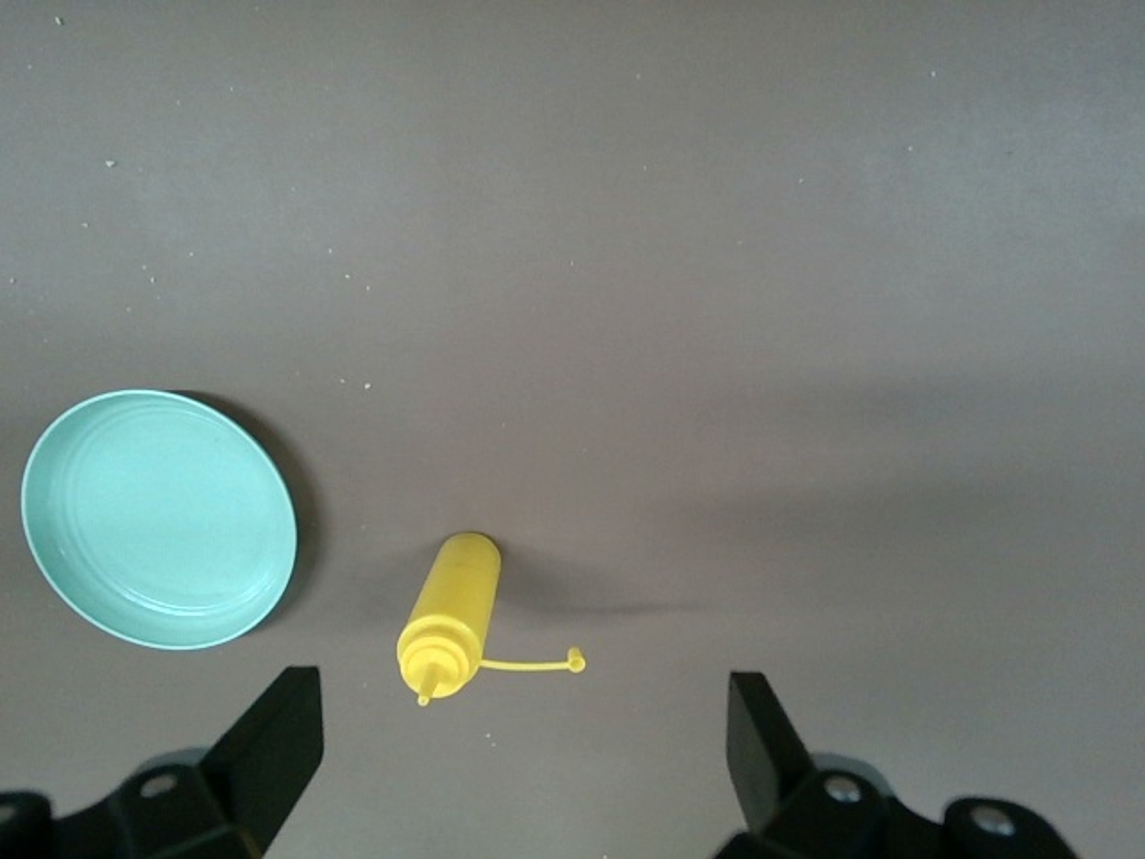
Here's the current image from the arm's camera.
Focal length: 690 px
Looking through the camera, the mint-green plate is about 51.9 centimeters away.
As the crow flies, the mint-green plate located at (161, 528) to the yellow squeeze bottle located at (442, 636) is 28.0 centimeters.
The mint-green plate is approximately 19.8 centimeters in width.
